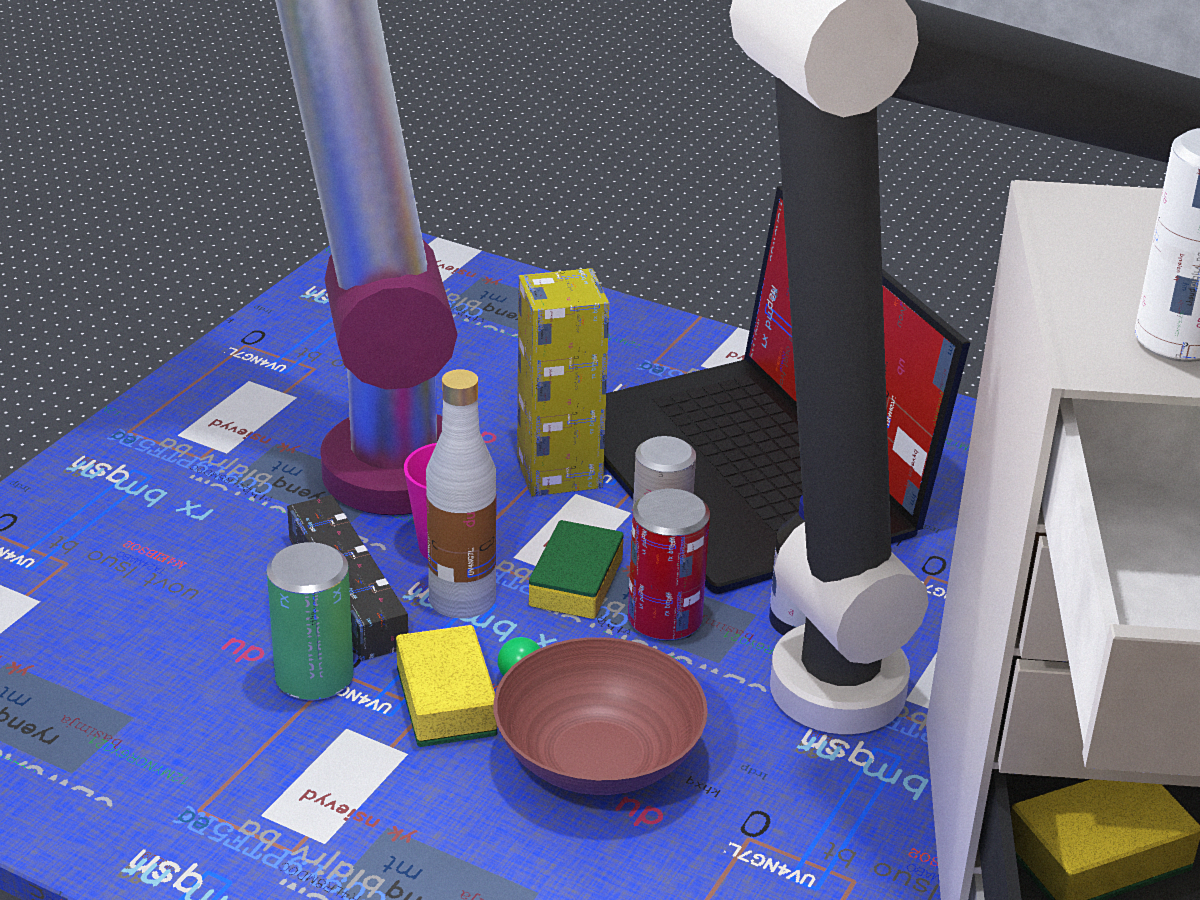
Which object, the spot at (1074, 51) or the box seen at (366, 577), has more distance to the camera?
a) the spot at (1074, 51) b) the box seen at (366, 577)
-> b) the box seen at (366, 577)
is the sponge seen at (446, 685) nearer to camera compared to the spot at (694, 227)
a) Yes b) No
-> a) Yes
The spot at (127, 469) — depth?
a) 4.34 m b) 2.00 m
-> b) 2.00 m
